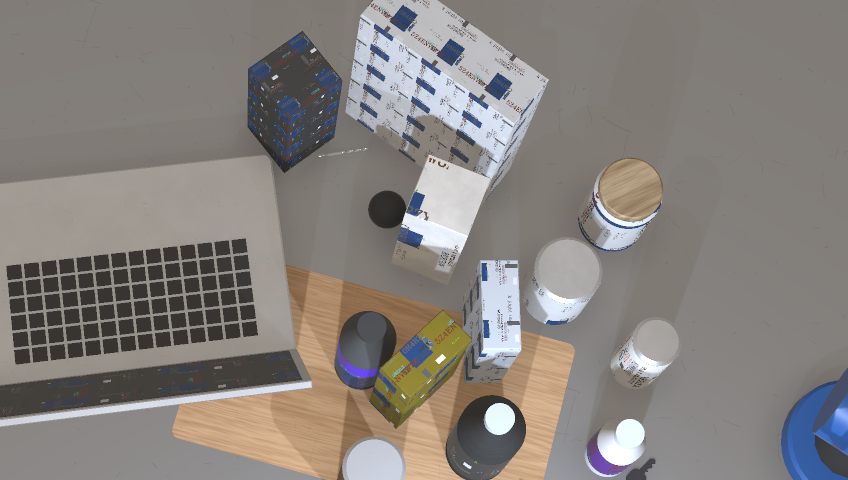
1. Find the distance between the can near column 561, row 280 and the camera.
approx. 2.10 meters
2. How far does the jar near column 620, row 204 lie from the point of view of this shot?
approx. 2.11 meters
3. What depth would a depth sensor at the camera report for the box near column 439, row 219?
approx. 2.01 meters
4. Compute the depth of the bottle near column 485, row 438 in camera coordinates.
approx. 1.99 meters
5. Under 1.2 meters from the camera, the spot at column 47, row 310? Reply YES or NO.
NO
